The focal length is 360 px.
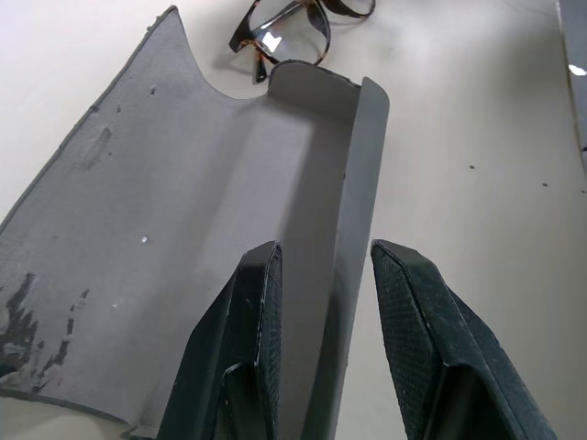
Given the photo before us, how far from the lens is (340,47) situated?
0.212 metres

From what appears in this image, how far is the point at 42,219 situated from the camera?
0.104 metres

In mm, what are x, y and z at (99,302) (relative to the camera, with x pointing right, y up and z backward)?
(-68, -28, -125)

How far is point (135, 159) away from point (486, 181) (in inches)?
6.19

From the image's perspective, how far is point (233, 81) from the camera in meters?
0.191

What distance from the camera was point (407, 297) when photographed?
0.070m

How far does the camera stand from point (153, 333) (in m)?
0.124

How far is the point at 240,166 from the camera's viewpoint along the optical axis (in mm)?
164

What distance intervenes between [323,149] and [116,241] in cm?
9.7

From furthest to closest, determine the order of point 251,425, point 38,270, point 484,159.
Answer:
1. point 484,159
2. point 38,270
3. point 251,425

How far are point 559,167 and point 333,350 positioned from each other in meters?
0.163

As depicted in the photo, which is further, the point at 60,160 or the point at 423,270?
the point at 60,160

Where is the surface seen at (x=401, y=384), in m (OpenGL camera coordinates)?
(0.022, -0.034, -0.075)

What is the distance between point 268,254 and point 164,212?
0.260 ft

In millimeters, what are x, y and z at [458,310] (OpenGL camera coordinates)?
(30, -16, -66)

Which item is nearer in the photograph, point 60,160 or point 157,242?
point 60,160

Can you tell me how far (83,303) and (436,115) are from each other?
0.598 ft

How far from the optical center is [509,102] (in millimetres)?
202

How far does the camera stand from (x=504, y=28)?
23.7 centimetres

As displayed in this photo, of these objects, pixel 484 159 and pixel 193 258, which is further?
pixel 484 159

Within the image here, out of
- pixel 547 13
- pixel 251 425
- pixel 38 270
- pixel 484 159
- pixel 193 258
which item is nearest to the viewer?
pixel 251 425

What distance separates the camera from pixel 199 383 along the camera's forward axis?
0.057 metres

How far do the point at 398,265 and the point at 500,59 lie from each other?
0.208m
